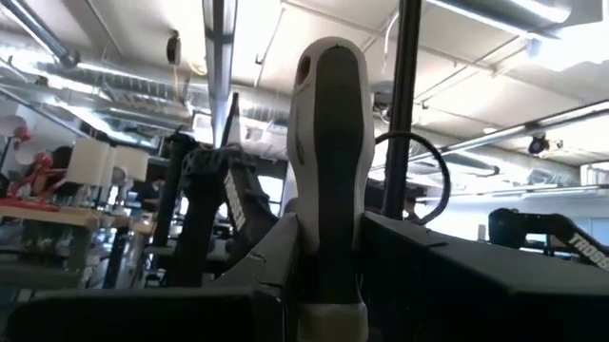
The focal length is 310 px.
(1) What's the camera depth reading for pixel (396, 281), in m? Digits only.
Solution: 0.07
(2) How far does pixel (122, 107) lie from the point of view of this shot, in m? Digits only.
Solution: 4.32
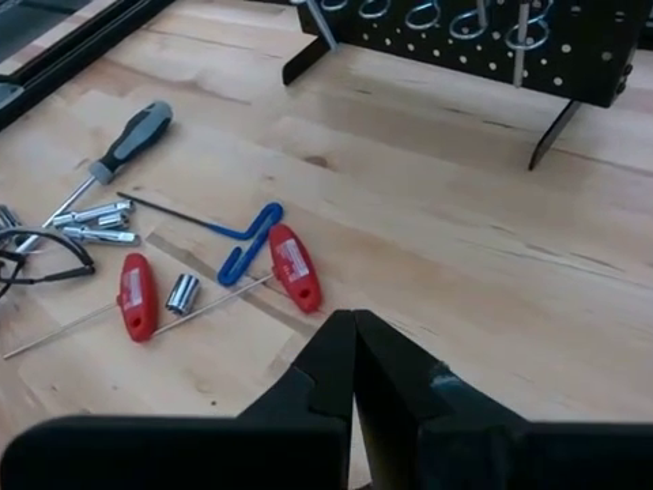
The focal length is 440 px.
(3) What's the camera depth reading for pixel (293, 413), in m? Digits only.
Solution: 0.06
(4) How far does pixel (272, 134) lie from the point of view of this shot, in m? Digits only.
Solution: 0.41
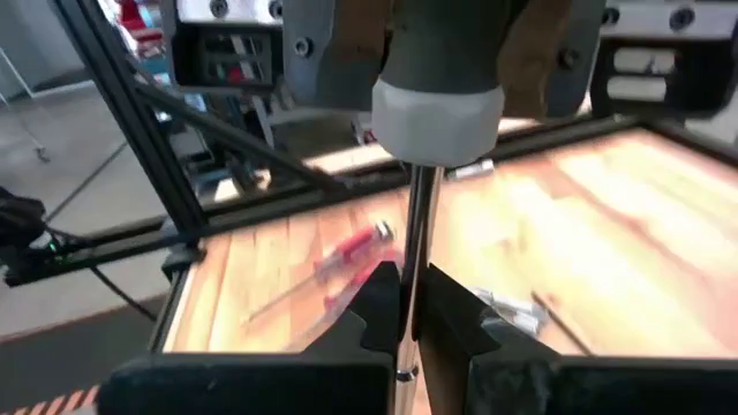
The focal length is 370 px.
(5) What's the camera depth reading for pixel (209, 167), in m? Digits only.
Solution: 2.33
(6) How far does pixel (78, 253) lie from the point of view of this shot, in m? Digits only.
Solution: 0.56
